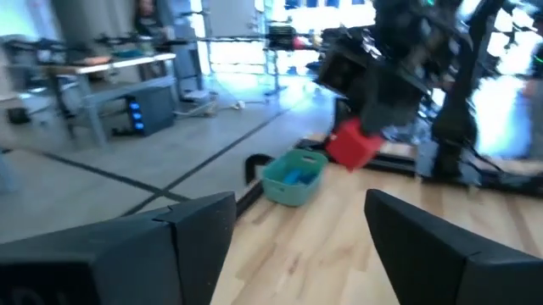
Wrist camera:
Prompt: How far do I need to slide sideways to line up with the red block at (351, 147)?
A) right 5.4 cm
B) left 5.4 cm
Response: A

